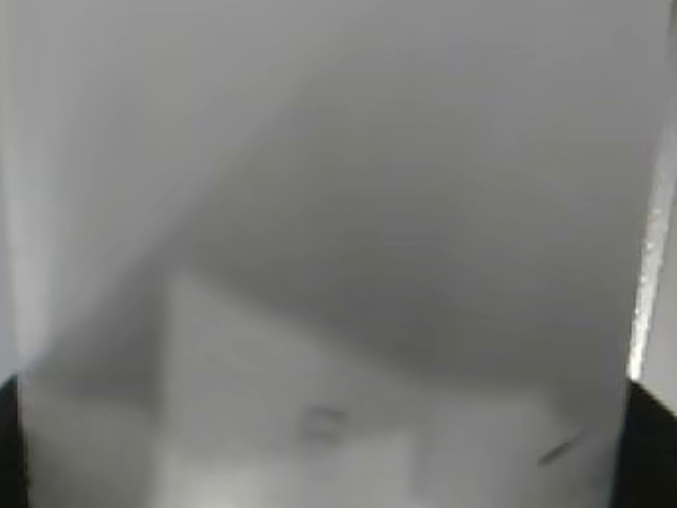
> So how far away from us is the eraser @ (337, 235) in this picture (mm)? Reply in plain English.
The eraser @ (337, 235) lies at roughly 91 mm from the camera.
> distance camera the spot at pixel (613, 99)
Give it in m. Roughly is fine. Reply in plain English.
From the viewpoint of this photo, the spot at pixel (613, 99) is 0.09 m away.
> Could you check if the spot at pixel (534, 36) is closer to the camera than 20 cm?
yes
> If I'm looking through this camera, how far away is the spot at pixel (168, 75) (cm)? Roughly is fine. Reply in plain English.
The spot at pixel (168, 75) lies at roughly 9 cm from the camera.
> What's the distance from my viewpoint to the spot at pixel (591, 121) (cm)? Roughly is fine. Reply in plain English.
The range from the camera to the spot at pixel (591, 121) is 9 cm.
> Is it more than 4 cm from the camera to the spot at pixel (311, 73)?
yes
